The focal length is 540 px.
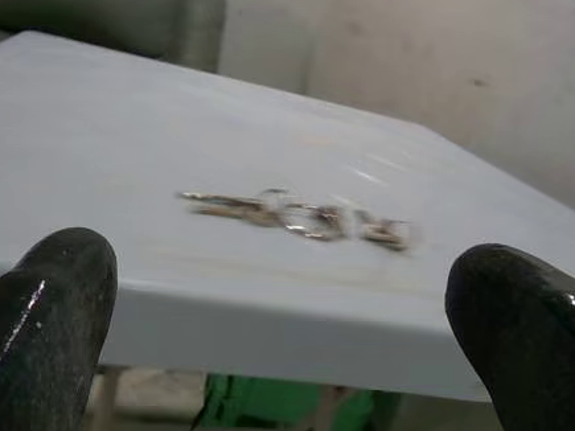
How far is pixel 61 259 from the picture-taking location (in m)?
0.082

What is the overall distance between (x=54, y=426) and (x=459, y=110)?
1.150 meters

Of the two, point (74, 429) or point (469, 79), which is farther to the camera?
point (469, 79)

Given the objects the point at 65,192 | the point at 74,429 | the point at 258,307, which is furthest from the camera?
the point at 65,192

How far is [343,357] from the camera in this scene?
0.855ft

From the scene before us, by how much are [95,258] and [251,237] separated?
0.251 metres

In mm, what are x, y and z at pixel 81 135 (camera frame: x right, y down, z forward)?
(-173, -68, 440)

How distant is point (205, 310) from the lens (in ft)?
0.798

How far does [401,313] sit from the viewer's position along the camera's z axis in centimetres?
30.5

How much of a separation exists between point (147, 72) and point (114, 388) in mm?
455

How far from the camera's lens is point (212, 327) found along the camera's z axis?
24.2 cm

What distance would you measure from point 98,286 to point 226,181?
344 mm

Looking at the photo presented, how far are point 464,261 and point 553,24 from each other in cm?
102.0

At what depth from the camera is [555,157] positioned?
0.919m

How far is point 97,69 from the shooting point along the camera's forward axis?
71.8 centimetres

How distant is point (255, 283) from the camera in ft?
0.938

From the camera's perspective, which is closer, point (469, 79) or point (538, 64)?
point (538, 64)

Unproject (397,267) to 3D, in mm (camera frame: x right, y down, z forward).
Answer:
(73, 35, 366)

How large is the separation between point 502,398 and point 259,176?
39.4 cm

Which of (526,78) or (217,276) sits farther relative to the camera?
(526,78)

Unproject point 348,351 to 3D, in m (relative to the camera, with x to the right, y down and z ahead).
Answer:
(0.029, 0.065, 0.262)

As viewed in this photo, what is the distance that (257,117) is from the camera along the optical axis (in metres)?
0.724

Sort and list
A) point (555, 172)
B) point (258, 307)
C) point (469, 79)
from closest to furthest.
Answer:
point (258, 307) < point (555, 172) < point (469, 79)
